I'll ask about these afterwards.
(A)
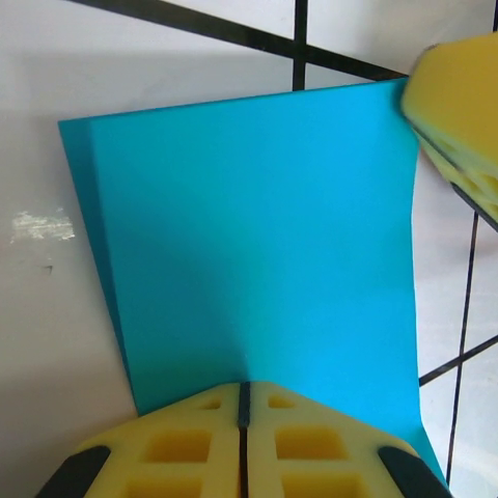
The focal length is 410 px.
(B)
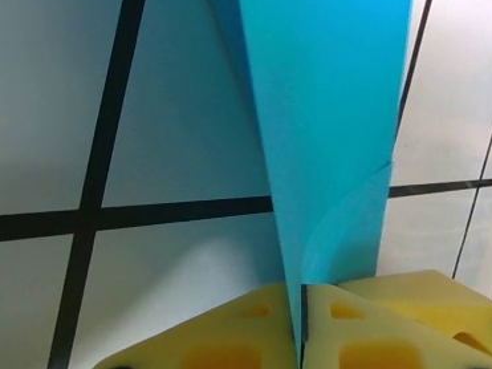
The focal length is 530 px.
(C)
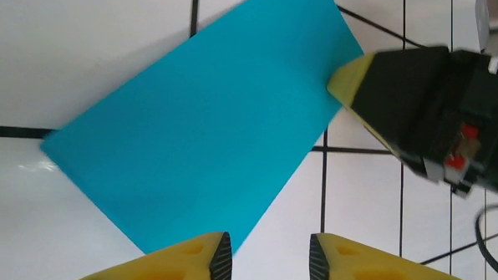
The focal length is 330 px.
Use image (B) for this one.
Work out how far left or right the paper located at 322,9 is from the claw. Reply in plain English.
I'd say 0.005 metres to the right.
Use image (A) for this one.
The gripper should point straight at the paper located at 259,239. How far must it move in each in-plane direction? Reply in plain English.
Correction is 0.004 metres to the right and 0.035 metres up.
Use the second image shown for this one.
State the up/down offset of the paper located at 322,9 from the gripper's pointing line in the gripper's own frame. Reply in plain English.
I'd say 0.044 metres up.
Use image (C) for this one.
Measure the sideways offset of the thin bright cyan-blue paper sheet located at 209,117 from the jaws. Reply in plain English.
Probably 0.030 metres to the left.
